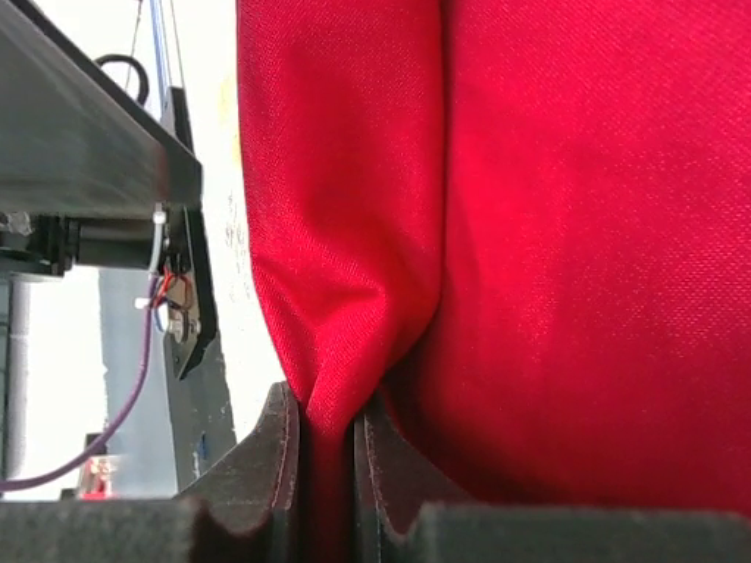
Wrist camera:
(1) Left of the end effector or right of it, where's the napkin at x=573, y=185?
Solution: right
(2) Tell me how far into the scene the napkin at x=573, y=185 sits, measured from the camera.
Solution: around 10.0cm
